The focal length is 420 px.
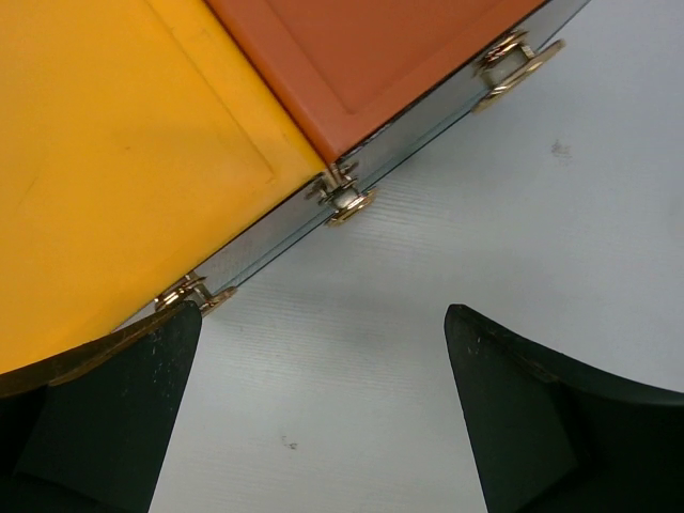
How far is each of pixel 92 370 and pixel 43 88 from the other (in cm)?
11.3

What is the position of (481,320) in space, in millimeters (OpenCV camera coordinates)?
(42, 17, 123)

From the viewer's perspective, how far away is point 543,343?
1.210 ft

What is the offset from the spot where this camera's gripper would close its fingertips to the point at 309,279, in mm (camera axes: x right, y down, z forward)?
(-20, -2, 228)

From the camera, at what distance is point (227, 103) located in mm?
139

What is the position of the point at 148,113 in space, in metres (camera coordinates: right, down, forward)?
(-0.065, -0.051, 0.141)

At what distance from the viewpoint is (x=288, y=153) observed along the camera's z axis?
0.139m

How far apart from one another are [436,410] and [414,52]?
0.323 metres

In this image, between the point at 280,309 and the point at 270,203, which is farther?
the point at 280,309

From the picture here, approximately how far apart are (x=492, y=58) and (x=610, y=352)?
1.060 ft

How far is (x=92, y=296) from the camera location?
14.6cm

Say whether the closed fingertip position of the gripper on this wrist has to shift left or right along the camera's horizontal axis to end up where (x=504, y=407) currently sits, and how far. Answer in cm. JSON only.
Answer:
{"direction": "right", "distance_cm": 4.5}

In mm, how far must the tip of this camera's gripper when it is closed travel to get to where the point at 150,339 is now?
59

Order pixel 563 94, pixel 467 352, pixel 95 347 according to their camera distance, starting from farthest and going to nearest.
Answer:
1. pixel 563 94
2. pixel 467 352
3. pixel 95 347

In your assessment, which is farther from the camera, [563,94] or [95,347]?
[563,94]

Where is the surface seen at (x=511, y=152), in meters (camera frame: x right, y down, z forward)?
(0.150, -0.096, 0.360)

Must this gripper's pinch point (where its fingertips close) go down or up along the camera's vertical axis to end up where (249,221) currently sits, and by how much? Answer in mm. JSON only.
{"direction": "up", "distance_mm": 31}

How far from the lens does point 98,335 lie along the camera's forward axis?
147mm

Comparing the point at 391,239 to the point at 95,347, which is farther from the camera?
the point at 391,239

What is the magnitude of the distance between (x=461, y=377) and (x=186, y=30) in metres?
0.145

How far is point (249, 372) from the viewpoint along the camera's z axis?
38.7cm

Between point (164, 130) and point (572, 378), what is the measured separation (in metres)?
0.139

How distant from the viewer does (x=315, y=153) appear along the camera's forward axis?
14.2 cm

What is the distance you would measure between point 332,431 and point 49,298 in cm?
29.5

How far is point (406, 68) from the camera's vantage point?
0.136m

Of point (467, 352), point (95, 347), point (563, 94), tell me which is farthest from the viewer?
point (563, 94)

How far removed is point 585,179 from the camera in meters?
0.357
